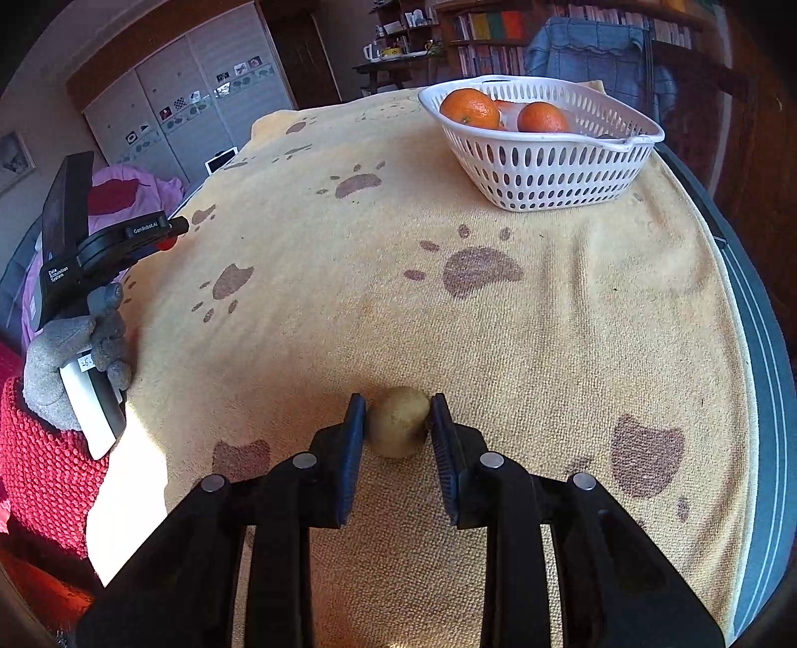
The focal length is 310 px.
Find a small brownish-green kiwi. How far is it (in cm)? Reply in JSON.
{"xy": [397, 414], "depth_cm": 11.3}
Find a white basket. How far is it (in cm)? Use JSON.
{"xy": [524, 172], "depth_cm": 14.6}
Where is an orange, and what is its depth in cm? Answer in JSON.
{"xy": [468, 106], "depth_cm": 15.5}
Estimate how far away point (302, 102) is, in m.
3.506
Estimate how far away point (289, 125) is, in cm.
47.3
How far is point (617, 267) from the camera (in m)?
0.147
